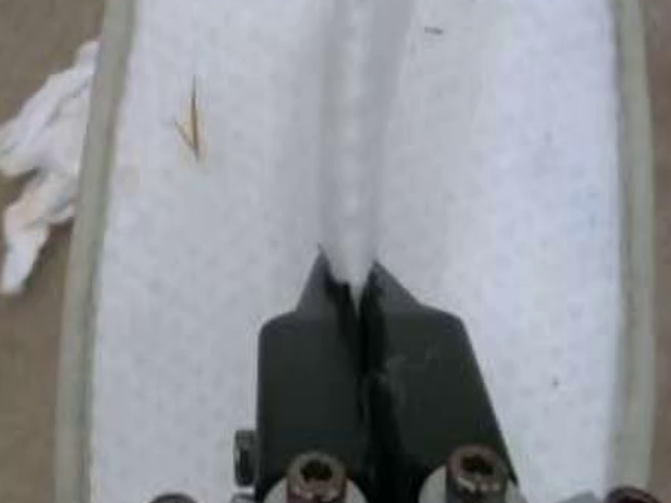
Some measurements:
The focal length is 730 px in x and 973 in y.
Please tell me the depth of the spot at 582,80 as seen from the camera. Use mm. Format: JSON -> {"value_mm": 176}
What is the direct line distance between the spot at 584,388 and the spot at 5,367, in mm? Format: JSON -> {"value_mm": 194}
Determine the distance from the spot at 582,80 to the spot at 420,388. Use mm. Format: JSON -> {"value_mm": 95}
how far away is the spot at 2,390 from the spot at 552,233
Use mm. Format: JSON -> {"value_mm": 189}
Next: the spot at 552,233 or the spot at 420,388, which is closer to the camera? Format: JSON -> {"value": "spot at 420,388"}
